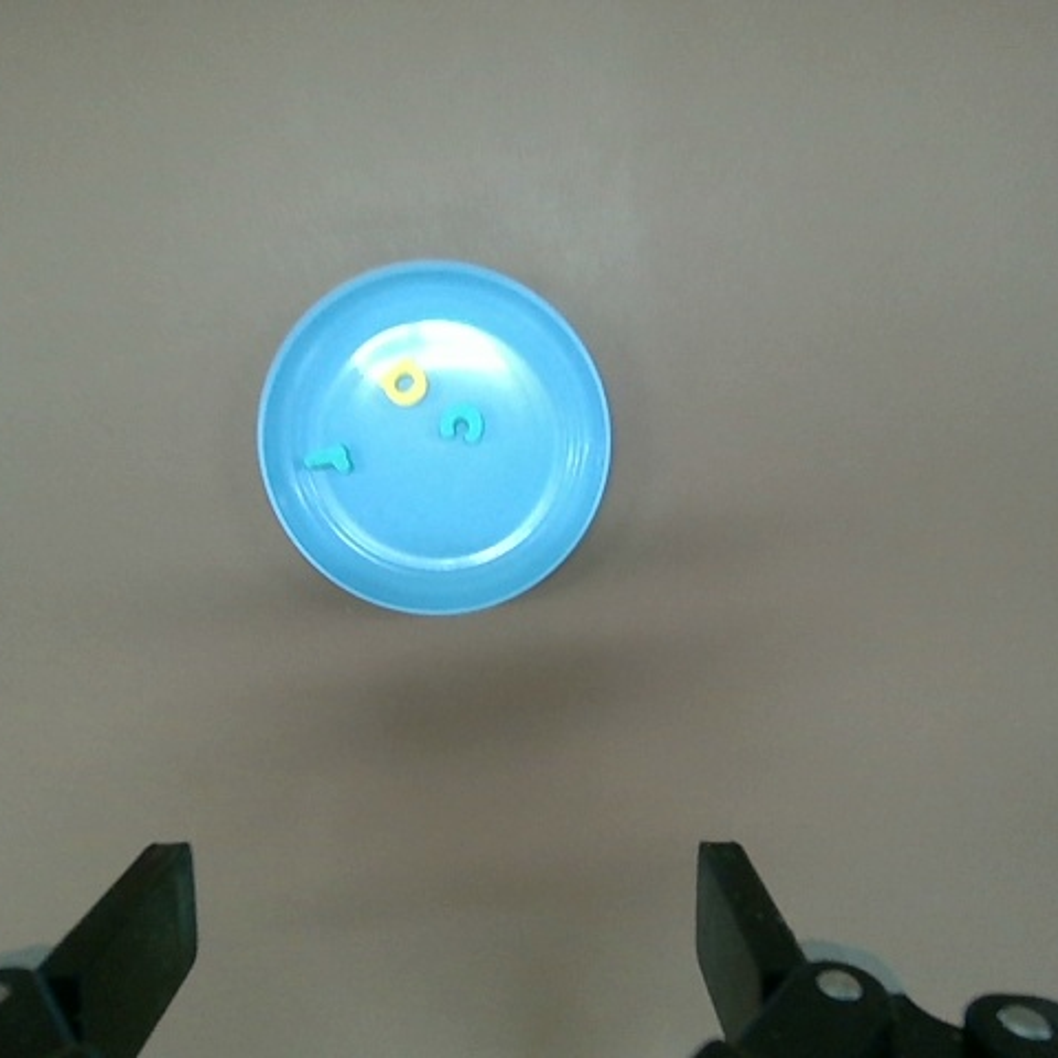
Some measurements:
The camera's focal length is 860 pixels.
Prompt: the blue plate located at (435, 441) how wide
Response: 196 millimeters

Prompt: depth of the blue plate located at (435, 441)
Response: 497 millimeters

